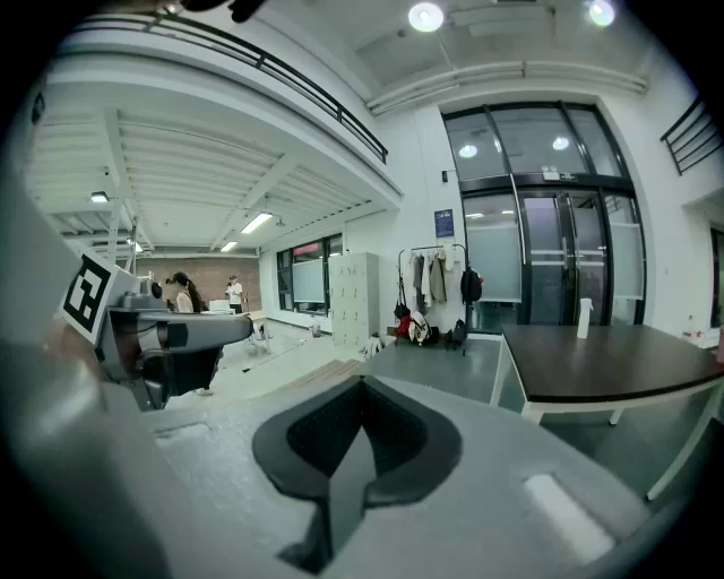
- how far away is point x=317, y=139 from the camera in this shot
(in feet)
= 4.4
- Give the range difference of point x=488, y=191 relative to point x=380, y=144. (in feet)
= -1.3
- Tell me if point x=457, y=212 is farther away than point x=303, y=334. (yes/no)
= No.
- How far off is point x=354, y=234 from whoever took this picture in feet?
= 11.6
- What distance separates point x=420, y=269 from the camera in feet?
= 8.0
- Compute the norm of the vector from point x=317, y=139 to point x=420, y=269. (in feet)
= 6.8
